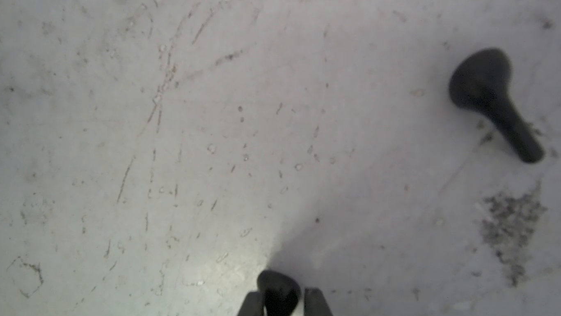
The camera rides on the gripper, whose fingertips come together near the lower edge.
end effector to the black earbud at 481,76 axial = 0.01 m
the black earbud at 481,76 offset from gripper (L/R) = right 0.05 m
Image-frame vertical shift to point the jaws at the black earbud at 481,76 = up
